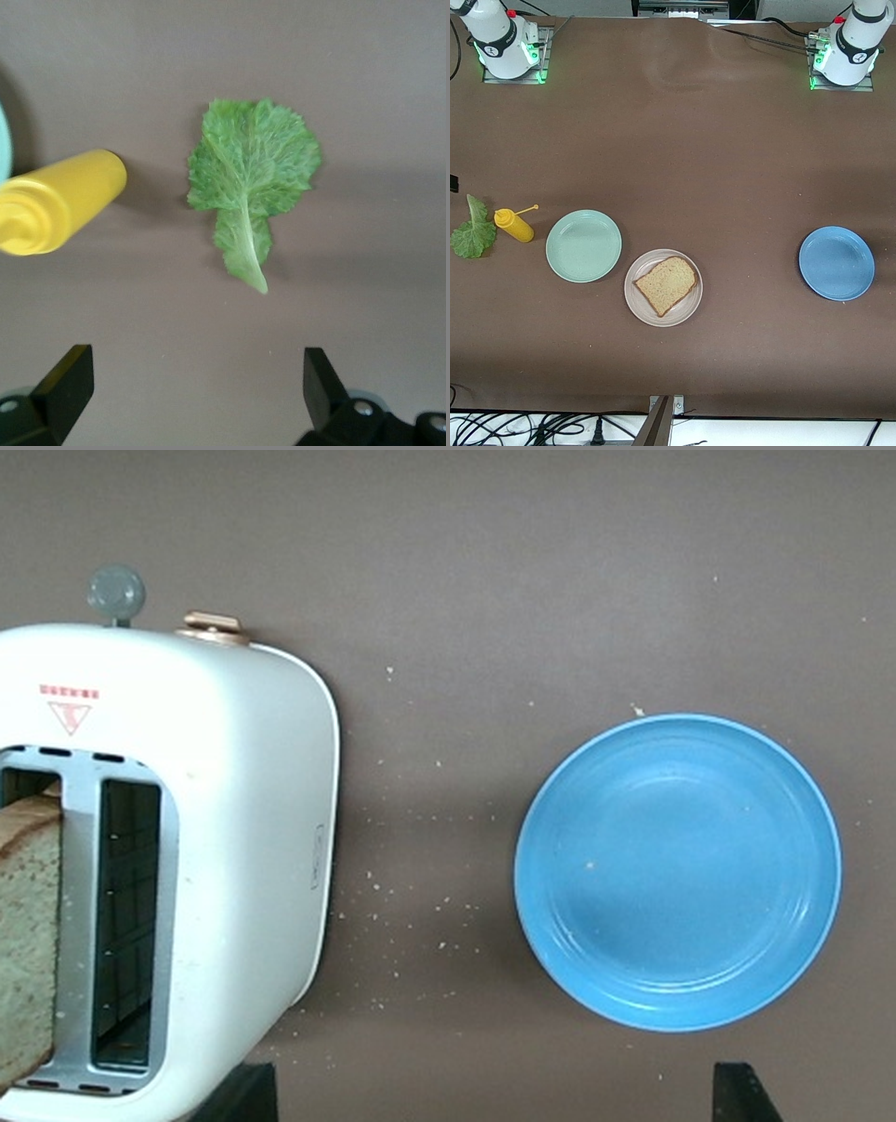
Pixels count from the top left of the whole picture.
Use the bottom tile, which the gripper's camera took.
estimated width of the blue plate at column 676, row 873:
19.9 centimeters
